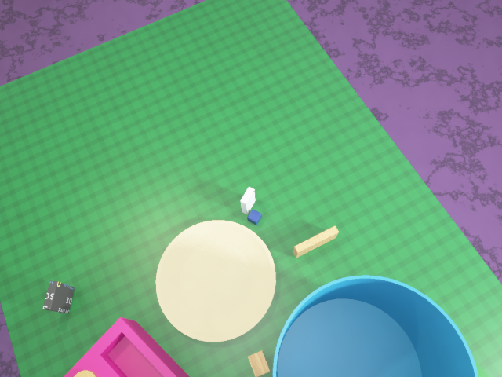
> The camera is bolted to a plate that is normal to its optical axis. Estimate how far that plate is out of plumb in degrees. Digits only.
68
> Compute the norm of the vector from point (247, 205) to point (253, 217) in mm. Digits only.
27
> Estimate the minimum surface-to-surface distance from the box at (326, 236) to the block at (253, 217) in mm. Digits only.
77
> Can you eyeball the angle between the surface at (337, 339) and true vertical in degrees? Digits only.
90
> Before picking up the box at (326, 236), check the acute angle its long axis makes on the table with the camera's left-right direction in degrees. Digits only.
26
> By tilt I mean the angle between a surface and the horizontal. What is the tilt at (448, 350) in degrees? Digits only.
89
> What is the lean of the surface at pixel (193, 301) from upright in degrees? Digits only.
90
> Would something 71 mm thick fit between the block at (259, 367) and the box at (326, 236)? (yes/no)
Yes.
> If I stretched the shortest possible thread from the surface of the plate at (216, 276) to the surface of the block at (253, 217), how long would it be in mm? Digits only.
15
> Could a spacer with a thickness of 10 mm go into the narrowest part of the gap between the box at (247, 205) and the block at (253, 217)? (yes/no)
No.
